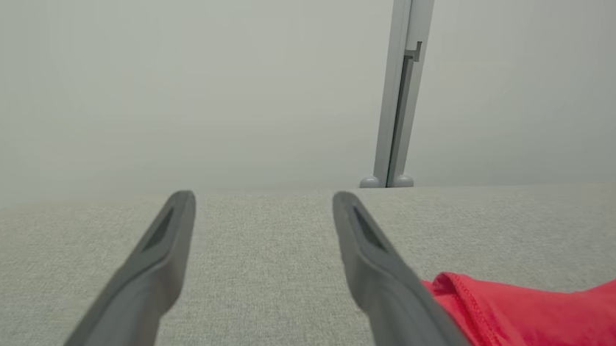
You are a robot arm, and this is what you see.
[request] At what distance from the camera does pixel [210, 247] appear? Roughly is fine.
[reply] 328 millimetres.
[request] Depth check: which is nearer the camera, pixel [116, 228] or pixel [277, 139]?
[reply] Pixel [116, 228].
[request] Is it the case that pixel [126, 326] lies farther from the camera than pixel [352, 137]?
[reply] No.
